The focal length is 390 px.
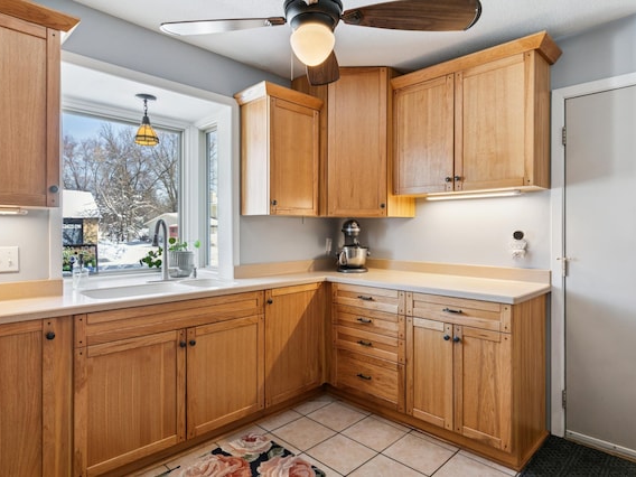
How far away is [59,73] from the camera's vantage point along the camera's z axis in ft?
6.02

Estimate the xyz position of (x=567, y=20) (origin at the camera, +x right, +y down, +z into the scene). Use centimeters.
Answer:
(141, -124, 226)

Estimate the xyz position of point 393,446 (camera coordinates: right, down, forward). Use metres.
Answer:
(0.45, 1.23, 2.31)

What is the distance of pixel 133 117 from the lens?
9.21 ft

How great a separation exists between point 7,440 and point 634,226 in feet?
10.7

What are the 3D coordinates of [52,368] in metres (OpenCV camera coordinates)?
(-1.18, 0.58, 1.68)

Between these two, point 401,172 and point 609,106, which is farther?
point 401,172

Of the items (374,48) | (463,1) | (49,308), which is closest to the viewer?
(463,1)

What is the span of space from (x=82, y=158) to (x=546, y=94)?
3.04 metres

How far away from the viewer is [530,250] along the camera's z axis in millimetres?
2571

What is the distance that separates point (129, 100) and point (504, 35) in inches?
96.7

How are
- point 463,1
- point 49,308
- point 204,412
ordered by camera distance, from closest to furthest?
point 463,1 → point 49,308 → point 204,412

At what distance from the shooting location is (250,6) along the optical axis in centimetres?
208

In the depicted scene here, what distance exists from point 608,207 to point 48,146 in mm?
3008

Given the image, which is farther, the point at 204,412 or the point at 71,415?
the point at 204,412

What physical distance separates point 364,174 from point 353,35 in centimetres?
95

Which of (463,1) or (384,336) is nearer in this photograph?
(463,1)

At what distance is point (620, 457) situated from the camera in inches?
87.8

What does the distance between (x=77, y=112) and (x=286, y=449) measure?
254 cm

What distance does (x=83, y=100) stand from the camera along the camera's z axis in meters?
2.56

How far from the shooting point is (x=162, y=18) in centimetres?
225

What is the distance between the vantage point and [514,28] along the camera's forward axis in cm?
235

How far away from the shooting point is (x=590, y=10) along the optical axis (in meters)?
2.16
